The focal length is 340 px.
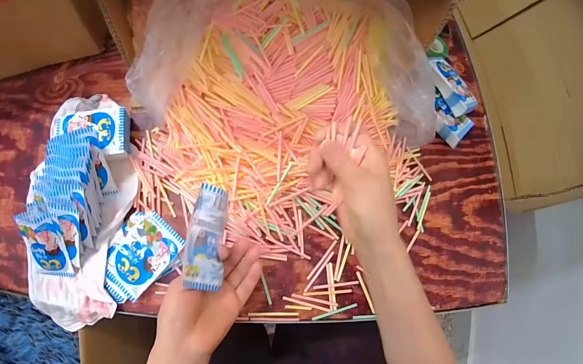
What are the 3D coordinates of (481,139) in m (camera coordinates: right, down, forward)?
(0.340, -0.079, 0.522)

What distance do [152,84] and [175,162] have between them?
0.11m

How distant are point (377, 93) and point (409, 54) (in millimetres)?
105

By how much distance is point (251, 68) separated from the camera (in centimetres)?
42.0

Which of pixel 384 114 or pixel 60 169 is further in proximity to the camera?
pixel 384 114

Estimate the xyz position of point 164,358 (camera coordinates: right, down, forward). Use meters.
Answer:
(-0.121, 0.175, 0.280)

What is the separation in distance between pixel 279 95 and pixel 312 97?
0.147ft

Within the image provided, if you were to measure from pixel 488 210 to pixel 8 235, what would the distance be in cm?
76.4

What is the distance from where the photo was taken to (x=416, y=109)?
0.38 meters

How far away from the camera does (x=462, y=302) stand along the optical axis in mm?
439

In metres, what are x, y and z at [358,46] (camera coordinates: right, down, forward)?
(0.099, -0.191, 0.442)

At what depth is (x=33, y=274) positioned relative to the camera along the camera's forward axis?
0.36 metres

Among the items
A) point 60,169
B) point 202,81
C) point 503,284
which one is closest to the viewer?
point 60,169

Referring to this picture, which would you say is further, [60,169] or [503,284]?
[503,284]

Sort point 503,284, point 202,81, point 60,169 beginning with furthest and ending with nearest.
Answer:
1. point 503,284
2. point 202,81
3. point 60,169

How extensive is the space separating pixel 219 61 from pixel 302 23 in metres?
0.13

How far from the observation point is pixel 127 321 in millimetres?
415

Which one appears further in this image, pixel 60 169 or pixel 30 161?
pixel 30 161

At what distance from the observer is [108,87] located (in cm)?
46.0

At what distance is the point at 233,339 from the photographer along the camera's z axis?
19.78 inches

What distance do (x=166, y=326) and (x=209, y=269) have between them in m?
0.07

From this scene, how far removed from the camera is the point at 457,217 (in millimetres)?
476

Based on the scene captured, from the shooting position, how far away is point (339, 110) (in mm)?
446
